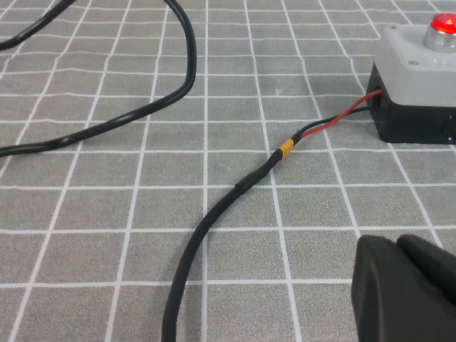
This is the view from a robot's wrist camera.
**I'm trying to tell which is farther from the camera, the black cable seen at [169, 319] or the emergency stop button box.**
the emergency stop button box

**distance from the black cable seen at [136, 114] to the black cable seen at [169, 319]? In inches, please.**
6.5 in

